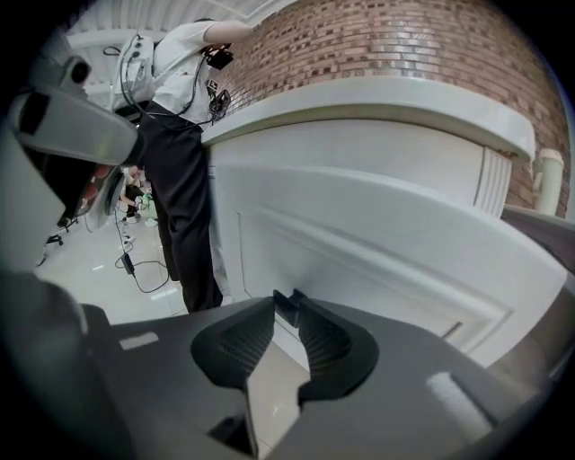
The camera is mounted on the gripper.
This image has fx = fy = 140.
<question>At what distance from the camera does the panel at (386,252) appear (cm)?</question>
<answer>Approximately 18.8 centimeters.</answer>
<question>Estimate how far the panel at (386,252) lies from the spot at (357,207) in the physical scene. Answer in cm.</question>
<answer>It's about 8.6 centimeters.</answer>
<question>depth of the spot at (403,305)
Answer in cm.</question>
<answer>I'd estimate 17.6 centimeters.</answer>
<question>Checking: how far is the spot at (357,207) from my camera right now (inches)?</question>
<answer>7.9 inches, roughly.</answer>
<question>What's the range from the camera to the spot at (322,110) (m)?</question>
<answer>Looks like 0.165 meters.</answer>
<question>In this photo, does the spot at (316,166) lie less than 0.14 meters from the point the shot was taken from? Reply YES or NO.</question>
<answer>NO</answer>
